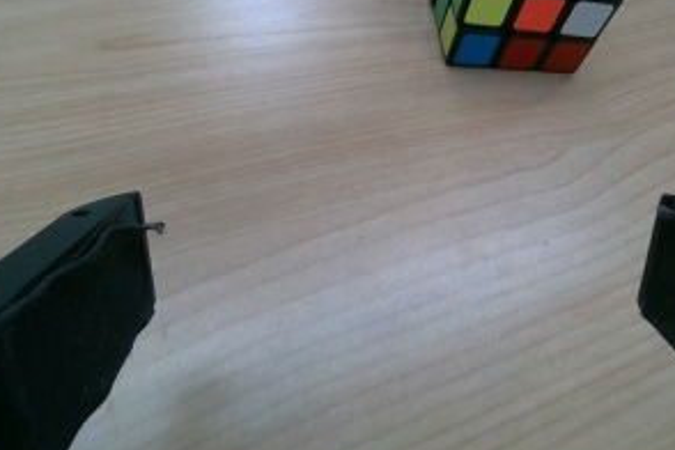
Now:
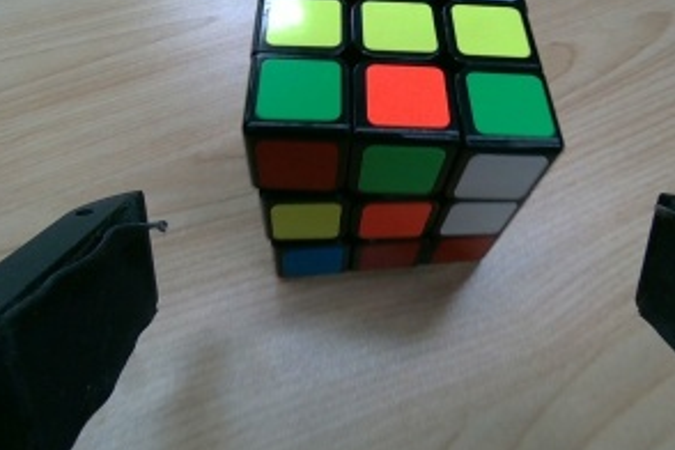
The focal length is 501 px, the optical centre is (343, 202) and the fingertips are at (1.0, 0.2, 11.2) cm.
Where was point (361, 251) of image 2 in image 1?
[508, 43]
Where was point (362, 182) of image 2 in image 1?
out of view
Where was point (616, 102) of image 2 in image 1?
[659, 5]
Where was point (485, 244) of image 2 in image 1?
[583, 51]
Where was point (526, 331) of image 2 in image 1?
[603, 112]
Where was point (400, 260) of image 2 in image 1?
[526, 59]
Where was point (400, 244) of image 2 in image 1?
[533, 40]
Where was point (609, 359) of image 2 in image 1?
[656, 131]
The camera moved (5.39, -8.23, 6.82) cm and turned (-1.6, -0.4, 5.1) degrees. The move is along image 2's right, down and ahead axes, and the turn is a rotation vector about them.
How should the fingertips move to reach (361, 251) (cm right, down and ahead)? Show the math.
Same point in image 1: (508, 43)
Lens distortion: small
Corrected for the turn = (508, 43) rotated by (1.6, 0.4, -5.1) degrees = (498, 13)
Parallax in y = 13 − 251 = -238 px
Pixels from centre = 13 − 202 = -189 px
Depth = (focal length × move down − pixels from centre × move ahead) ÷ parallax = (501 × (-8.23) − (-189) × 6.82) ÷ (-238) = (-4123.23 − (-1288.98)) ÷ (-238) = -2834.25 ÷ (-238) = 11.9 cm
Right of the camera = (x − centre x) × depth ÷ focal length = (361 − 343) × 11.9 ÷ 501 = 0.4 cm
Down from the camera = (y − centre y) × depth ÷ focal length = (251 − 202) × 11.9 ÷ 501 = 1.2 cm
From the fingertips = (right, down, depth) − fingertips = (0.4, 1.2, 11.9) − (1.0, 0.2, 11.2) = (-0.6, 1.0, 0.7) cm
Would the fingertips close on that exact spot? maybe
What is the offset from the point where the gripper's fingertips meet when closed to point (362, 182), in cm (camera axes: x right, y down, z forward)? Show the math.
Same point in image 1: out of view, so can't triangulate
Depth by eye ≈ 9.4 cm
Right of the camera = (x − centre x) × depth ÷ focal length = (362 − 343) × 9.4 ÷ 501 = 0.4 cm
Down from the camera = (y − centre y) × depth ÷ focal length = (182 − 202) × 9.4 ÷ 501 = -0.4 cm
From the fingertips = (right, down, depth) − fingertips = (0.4, -0.4, 9.4) − (1.0, 0.2, 11.2) = (-0.6, -0.6, -1.8) cm
Would the fingertips close on that exact spot? maybe
